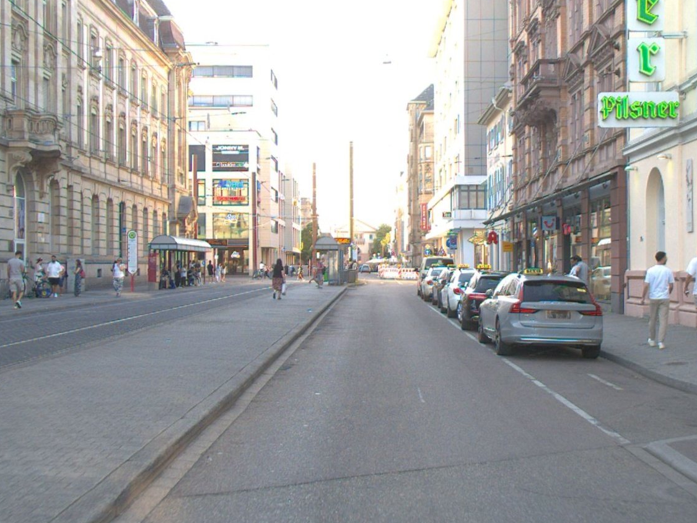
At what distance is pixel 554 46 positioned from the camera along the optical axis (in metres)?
40.5

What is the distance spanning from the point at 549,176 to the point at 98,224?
31.4m

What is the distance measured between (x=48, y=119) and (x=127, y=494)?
137 ft

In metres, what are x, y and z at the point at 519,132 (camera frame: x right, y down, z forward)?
(8.45, -6.07, 49.14)

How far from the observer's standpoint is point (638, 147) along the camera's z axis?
26.8m

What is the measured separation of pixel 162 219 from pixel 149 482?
7469 cm

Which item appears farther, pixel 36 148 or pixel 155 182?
pixel 155 182

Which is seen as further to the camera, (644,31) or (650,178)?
(650,178)

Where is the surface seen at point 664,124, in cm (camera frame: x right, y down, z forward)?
(749, -308, 2340)

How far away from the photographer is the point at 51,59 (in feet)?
167

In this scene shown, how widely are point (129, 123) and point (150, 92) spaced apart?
7321 millimetres

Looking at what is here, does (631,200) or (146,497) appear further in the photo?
(631,200)

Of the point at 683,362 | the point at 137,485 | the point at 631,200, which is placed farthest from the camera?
the point at 631,200

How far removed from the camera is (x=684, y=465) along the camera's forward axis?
7.92 metres

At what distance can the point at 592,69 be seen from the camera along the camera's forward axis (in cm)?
3299

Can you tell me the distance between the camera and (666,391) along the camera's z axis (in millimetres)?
13260

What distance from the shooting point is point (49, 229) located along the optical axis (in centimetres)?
4950

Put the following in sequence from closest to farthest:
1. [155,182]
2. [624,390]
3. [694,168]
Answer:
[624,390] < [694,168] < [155,182]

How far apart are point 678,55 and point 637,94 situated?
5.04 feet

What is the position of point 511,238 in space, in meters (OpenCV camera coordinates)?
(8.79, -1.15, 53.65)

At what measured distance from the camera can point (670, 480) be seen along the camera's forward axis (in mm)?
7440

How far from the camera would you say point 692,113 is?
2298cm

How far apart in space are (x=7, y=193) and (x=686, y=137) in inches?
1206
